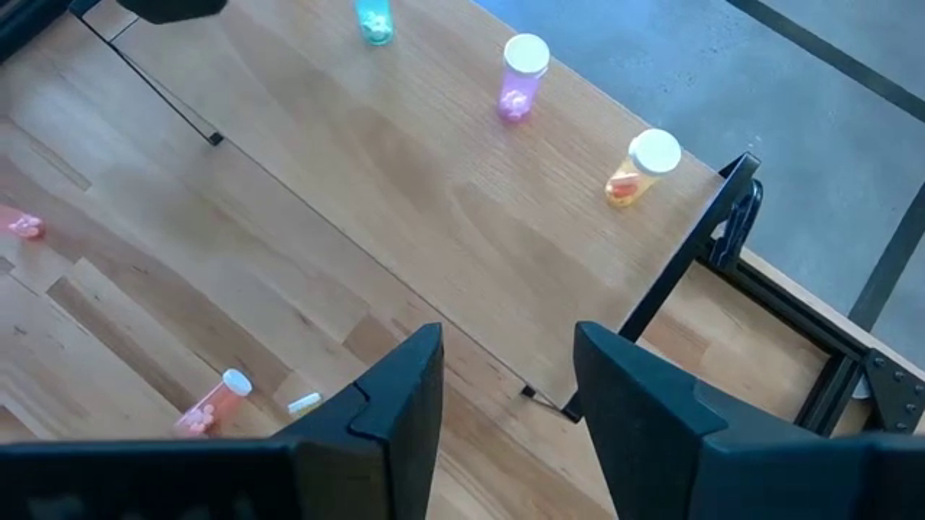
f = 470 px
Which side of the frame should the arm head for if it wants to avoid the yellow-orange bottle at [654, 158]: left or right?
left
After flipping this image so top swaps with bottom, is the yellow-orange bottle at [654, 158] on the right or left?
right
